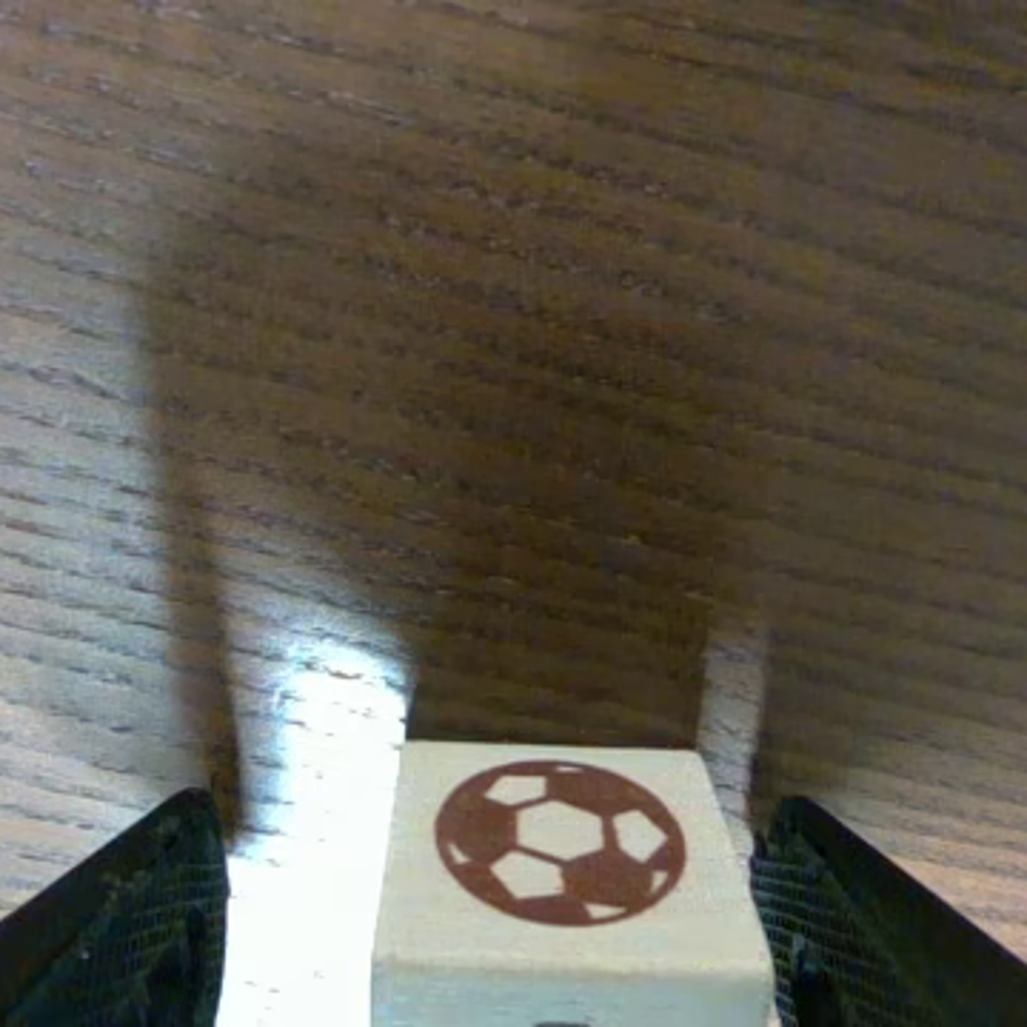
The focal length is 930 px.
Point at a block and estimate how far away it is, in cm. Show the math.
Location: (571, 914)
Endpoints: (386, 884), (746, 884)
Size in pixels = 746 - 386 = 360 px
Real size ≈ 2.9 cm
Depth = focal length · real size / size in pixels = 930 · 2.9 / 360 = 7.5 cm
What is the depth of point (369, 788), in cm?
9.6
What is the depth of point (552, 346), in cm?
8.1
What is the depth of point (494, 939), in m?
0.068
